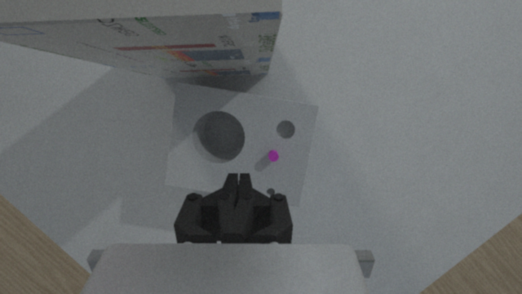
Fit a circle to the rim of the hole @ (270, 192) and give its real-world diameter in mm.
Roughly 7 mm

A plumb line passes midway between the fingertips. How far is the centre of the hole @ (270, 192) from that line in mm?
Roughly 32 mm

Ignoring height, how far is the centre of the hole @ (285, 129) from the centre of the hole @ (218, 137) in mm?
Roughly 55 mm

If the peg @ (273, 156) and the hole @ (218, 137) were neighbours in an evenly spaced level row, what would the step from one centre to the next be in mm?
Roughly 47 mm

